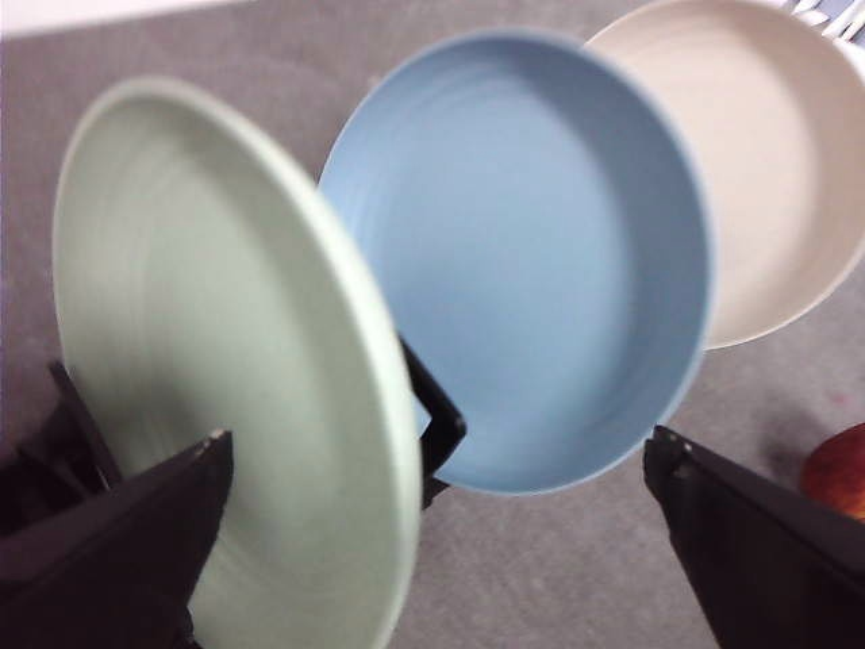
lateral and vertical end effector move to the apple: right: 21.3 cm and down: 12.1 cm
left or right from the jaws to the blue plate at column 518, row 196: right
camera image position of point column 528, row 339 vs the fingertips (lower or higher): higher
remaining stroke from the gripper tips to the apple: 17.2 cm
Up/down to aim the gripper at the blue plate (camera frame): up
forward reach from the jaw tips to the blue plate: 16.6 cm
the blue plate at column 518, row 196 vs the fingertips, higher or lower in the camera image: higher
